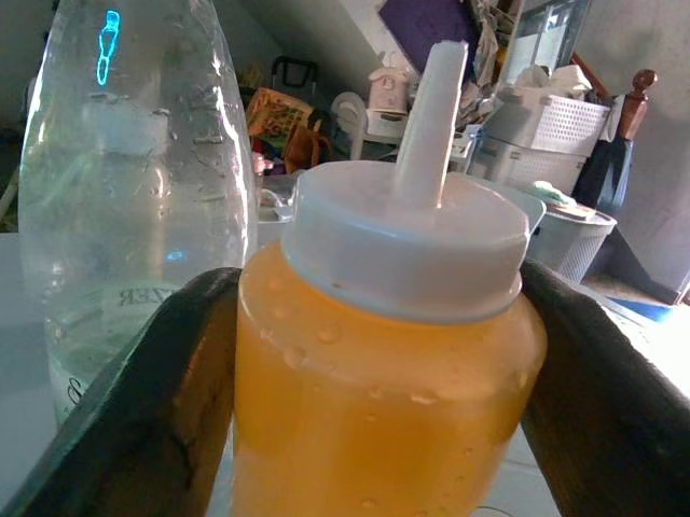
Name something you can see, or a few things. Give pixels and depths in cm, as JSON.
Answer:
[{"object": "orange sauce bottle", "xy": [388, 367], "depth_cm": 5.8}]

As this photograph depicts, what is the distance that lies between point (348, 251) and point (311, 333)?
1.3 centimetres

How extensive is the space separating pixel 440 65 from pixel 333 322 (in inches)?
1.52

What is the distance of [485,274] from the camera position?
0.198 feet

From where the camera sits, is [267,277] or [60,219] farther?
[60,219]

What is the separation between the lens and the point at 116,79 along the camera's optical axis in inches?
3.86

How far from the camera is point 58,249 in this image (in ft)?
0.354

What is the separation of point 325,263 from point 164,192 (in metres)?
0.059

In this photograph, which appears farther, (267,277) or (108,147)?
(108,147)

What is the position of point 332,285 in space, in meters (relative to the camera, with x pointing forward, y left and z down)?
(0.062, 0.002, 0.005)

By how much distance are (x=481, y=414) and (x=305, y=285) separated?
0.101ft

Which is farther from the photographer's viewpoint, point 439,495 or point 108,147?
point 108,147

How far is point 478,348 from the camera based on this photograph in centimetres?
6.2

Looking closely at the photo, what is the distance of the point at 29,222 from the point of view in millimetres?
110

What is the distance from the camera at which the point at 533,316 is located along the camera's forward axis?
0.232 feet

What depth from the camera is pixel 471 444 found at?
0.211 ft

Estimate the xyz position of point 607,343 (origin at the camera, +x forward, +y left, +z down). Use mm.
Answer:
(63, -39, 13)

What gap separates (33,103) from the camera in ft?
0.335
